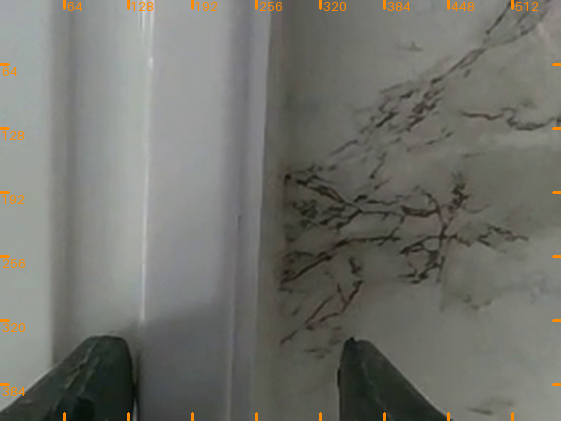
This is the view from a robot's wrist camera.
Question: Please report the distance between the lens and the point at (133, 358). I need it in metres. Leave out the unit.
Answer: 0.152

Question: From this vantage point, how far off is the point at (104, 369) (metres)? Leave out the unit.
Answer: 0.125

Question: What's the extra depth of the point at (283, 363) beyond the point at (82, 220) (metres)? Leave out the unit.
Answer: 0.136

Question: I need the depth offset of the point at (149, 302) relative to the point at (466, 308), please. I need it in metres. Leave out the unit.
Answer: -0.126

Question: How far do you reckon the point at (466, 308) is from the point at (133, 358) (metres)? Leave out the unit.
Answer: 0.155

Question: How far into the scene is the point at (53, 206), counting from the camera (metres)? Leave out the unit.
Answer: 0.165

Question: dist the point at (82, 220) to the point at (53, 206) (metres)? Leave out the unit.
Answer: 0.006

